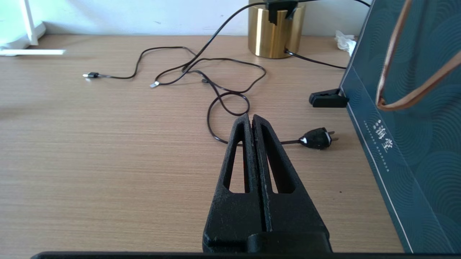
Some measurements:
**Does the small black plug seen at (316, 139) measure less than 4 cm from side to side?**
Yes

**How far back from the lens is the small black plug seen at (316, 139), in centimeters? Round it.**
32

